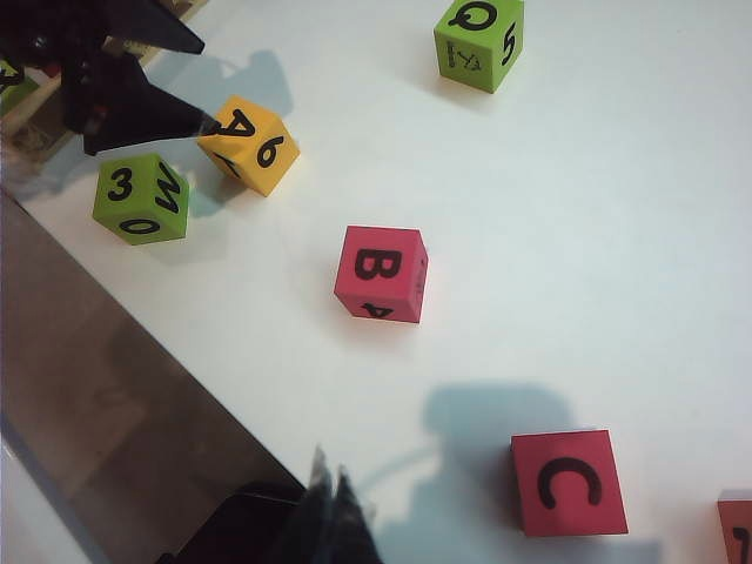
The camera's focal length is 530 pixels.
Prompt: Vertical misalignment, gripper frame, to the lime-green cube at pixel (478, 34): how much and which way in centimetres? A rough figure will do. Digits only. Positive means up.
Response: +3

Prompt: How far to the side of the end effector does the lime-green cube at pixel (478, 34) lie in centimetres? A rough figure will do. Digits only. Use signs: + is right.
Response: +7

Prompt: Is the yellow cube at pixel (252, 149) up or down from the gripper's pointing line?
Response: down

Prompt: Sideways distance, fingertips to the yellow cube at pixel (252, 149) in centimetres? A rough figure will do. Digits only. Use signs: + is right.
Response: -10

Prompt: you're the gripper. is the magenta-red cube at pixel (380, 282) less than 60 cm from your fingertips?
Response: yep

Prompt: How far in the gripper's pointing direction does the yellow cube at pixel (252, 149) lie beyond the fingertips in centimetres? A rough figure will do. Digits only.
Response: 34

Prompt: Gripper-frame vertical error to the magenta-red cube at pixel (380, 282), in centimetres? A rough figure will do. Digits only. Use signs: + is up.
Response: -10

